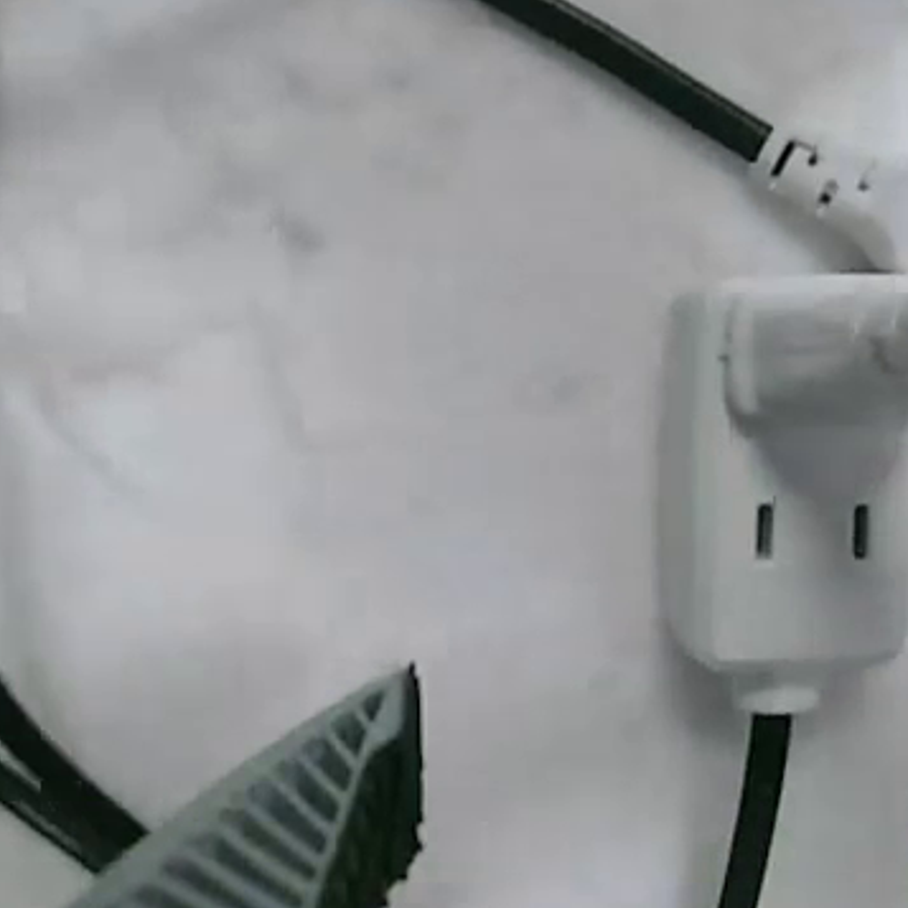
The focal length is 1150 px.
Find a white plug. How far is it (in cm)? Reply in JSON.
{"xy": [802, 380], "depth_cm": 13.4}
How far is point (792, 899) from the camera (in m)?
0.163
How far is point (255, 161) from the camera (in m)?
0.150
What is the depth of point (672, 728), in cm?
16.0
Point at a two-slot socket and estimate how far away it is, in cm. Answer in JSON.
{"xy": [769, 509], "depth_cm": 14.3}
